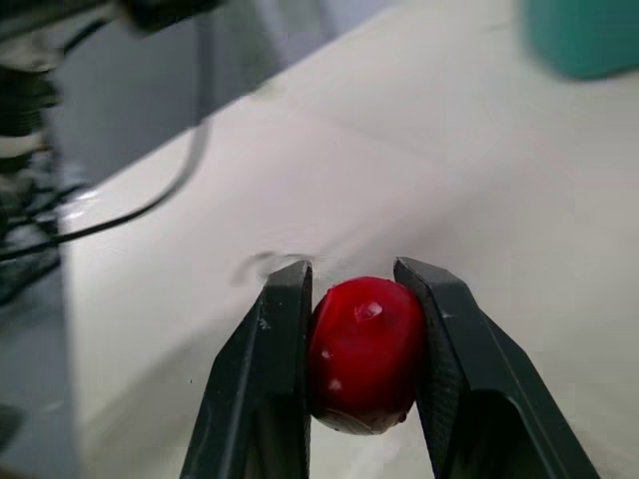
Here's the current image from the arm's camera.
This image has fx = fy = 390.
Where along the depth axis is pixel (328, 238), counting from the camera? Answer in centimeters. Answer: 35.0 cm.
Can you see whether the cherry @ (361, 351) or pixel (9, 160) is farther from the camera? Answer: Pixel (9, 160).
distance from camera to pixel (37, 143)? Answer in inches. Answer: 10.0 in.
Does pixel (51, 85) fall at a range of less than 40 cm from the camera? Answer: Yes.
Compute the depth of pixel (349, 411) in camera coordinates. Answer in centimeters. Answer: 6.8 cm.
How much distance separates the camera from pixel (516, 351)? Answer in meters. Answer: 0.062 m.
